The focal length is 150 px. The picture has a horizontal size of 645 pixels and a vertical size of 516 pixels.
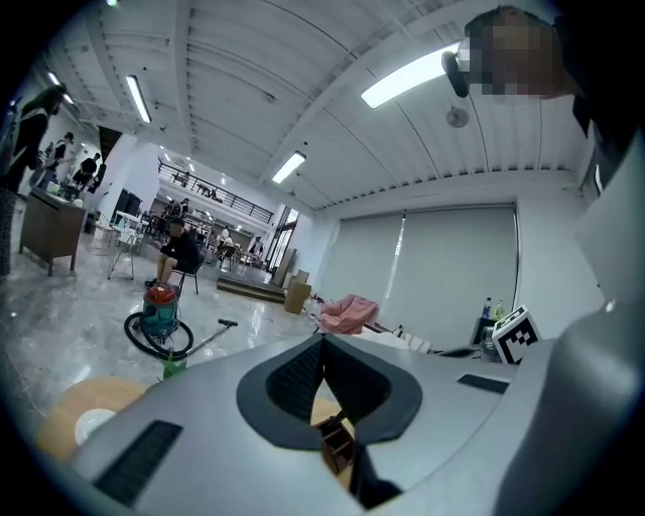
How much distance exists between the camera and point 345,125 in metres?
1.535

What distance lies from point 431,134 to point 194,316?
3.514m

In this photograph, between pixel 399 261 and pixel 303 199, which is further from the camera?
pixel 303 199

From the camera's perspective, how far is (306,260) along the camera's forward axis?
417.0cm

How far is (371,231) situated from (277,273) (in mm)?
3111

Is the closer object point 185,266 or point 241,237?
point 185,266

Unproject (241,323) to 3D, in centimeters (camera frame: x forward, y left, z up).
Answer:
(188.7, 108.2, -87.6)

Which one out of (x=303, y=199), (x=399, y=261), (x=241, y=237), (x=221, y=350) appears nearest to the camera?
(x=221, y=350)

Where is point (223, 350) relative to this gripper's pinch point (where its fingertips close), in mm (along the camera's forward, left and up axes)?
(1077, 927, -811)

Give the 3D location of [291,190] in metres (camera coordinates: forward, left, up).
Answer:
(3.099, 0.604, 1.486)

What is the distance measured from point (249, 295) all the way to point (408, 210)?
3.693 metres

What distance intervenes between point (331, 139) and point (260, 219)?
4.507m

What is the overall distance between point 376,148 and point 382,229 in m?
1.449

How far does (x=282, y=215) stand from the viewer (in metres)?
5.540

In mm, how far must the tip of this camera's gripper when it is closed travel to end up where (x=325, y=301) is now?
3344

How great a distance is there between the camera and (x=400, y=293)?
215.2 centimetres

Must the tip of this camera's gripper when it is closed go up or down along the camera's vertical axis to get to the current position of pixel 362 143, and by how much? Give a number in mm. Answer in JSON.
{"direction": "up", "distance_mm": 1638}

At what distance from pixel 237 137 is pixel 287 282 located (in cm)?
367.4

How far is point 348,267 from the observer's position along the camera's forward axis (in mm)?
3155

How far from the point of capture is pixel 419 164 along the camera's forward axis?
1709 millimetres

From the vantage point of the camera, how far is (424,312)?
5.872 ft

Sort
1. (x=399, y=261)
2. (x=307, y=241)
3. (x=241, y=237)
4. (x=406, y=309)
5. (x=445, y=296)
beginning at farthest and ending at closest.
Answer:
1. (x=241, y=237)
2. (x=307, y=241)
3. (x=399, y=261)
4. (x=406, y=309)
5. (x=445, y=296)

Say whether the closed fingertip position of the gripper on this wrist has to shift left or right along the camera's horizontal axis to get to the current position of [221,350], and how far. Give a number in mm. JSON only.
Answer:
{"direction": "left", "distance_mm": 944}

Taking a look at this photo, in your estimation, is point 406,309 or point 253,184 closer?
point 406,309

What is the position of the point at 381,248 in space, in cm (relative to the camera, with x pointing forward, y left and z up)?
(266.5, -112.4, 20.7)

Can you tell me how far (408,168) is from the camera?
1.874 meters

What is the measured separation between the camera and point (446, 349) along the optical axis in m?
1.397
